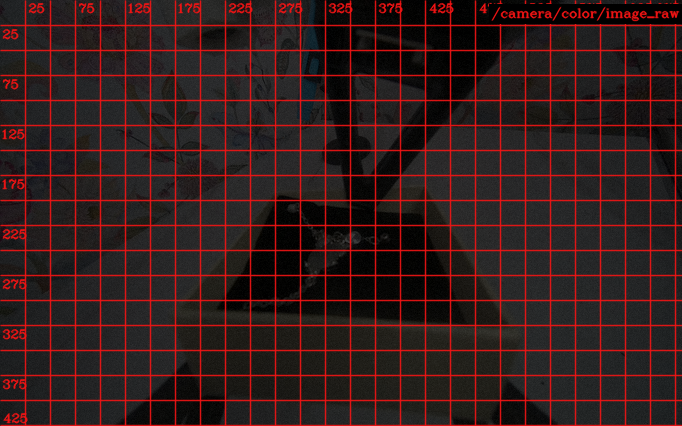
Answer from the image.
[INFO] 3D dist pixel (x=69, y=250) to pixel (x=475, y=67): 60 centimeters
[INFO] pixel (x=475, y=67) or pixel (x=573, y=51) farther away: Pixel (x=573, y=51)
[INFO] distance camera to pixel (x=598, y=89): 44 centimeters
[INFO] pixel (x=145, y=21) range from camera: 41 centimeters
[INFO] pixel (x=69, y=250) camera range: 40 centimeters
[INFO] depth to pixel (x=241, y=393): 6 centimeters
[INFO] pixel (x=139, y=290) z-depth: 34 centimeters
